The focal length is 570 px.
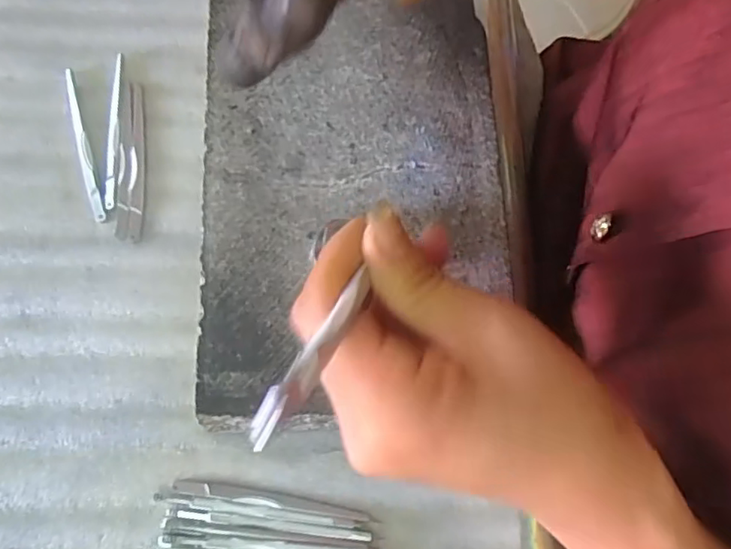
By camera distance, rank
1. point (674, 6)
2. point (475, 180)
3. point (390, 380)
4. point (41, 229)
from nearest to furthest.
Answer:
point (390, 380), point (674, 6), point (475, 180), point (41, 229)

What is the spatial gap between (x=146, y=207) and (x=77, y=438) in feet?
0.434

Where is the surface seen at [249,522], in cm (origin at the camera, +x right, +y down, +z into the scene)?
(-5.9, 12.5, 28.8)

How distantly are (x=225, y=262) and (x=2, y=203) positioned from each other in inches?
6.27

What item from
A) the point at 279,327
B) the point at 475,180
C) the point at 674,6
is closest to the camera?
the point at 674,6

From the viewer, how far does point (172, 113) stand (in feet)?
1.151

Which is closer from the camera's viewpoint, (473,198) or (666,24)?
(666,24)

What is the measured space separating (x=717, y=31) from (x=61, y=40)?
35.9cm

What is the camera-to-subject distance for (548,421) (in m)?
0.161

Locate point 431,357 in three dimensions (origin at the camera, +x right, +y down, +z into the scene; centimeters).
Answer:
(2.0, 2.5, 17.4)

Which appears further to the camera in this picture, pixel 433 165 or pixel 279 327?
pixel 433 165

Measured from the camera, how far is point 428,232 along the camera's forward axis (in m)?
0.217

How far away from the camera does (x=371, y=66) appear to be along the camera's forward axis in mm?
304

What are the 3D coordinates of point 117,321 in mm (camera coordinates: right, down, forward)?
(-137, 26, 314)

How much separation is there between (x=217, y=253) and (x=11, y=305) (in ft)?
0.443

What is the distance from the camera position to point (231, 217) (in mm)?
277

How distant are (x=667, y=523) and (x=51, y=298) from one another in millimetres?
309

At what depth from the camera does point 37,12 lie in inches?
14.28

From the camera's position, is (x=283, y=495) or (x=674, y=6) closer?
(x=674, y=6)

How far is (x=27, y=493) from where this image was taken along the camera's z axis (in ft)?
0.951

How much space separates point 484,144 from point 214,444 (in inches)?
8.39

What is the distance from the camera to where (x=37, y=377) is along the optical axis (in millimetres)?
305

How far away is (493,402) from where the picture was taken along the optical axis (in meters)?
0.161
